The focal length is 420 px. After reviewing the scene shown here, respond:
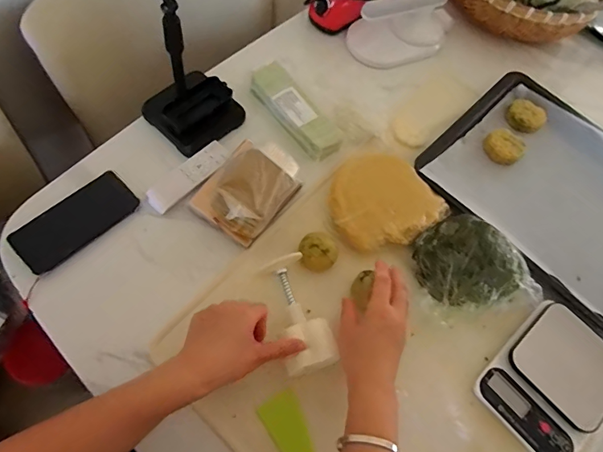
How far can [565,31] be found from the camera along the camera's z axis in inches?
30.61

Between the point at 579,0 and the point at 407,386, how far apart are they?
0.707 meters

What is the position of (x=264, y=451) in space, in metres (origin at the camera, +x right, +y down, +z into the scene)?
(-0.043, 0.260, 0.484)

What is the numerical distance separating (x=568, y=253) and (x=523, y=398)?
24.7 centimetres

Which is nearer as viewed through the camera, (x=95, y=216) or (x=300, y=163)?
(x=95, y=216)

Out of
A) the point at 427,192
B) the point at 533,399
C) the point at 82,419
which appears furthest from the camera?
the point at 427,192

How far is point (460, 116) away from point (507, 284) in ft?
0.985

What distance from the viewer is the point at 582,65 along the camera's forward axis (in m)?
0.879

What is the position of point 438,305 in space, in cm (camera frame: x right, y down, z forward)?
(17.6, 10.2, 55.5)

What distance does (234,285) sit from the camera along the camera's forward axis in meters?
0.551

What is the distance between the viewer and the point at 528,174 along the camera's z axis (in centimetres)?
71.0

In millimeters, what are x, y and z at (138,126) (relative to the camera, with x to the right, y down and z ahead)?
(-251, -153, 630)

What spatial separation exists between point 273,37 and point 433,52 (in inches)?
11.44

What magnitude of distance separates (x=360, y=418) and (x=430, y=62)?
0.617 m

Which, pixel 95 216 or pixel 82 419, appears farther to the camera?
pixel 95 216

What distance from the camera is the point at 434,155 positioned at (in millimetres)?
664

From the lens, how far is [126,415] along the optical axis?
0.402 metres

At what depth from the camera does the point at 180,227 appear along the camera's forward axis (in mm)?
575

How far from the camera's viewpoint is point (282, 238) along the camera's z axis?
59.0 centimetres

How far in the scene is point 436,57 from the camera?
0.772 m

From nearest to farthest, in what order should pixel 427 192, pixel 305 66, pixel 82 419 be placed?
pixel 82 419, pixel 427 192, pixel 305 66

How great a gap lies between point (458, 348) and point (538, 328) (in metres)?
0.103

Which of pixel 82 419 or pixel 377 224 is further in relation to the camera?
pixel 377 224
